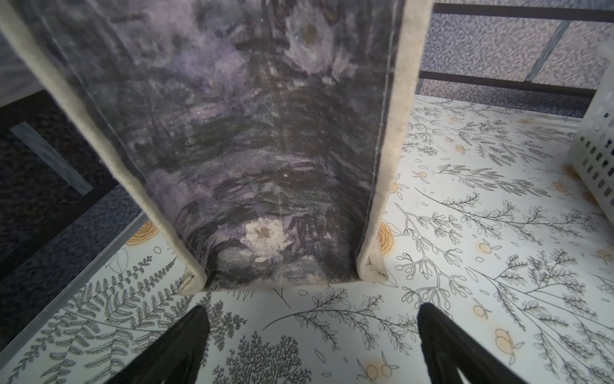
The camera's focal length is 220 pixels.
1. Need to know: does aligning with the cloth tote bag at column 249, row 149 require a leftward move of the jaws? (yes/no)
yes
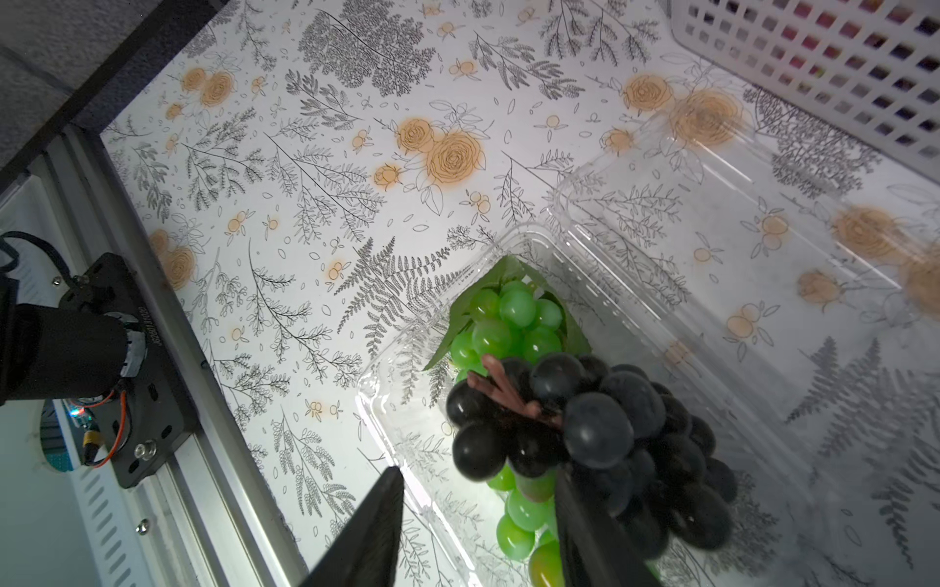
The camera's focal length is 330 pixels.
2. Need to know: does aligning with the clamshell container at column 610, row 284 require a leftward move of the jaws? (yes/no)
no
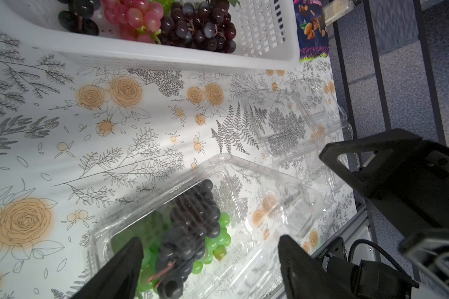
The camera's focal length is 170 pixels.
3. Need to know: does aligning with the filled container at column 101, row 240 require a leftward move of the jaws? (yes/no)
yes
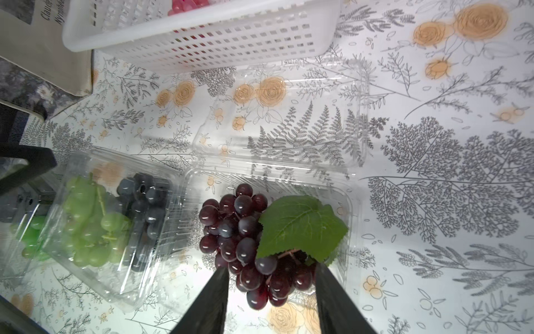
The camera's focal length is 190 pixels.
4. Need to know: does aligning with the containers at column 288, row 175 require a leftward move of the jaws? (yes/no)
no
